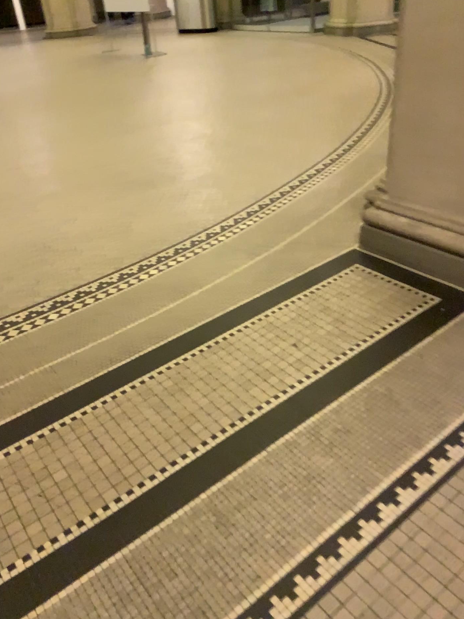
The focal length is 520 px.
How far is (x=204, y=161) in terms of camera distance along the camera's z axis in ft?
14.0

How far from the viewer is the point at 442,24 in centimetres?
205

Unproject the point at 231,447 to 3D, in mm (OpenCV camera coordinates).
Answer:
(-3, 447, 1703)

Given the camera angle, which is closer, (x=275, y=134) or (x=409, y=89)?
(x=409, y=89)

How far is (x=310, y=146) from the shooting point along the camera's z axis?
4356mm

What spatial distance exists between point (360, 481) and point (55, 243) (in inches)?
92.3

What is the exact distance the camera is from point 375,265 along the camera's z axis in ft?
8.63

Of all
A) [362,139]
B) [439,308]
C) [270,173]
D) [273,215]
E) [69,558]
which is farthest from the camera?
[362,139]

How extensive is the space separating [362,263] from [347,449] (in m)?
1.25

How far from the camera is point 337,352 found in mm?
2060

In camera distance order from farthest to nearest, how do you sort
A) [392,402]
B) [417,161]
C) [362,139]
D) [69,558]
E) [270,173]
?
[362,139]
[270,173]
[417,161]
[392,402]
[69,558]

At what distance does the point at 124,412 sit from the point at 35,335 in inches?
28.1

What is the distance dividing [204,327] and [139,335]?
282 millimetres

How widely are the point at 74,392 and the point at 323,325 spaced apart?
1.04 meters

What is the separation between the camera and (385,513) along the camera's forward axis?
1452 mm

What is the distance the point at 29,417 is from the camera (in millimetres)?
1879

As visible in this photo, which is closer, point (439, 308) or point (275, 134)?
point (439, 308)

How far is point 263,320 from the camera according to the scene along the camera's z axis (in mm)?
2291

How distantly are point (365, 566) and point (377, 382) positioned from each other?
27.9 inches

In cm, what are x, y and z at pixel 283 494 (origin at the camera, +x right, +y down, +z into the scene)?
(15, 54, 153)

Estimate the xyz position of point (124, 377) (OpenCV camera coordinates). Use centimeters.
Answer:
(-42, 26, 203)

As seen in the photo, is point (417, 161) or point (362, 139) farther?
point (362, 139)

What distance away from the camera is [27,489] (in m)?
1.62
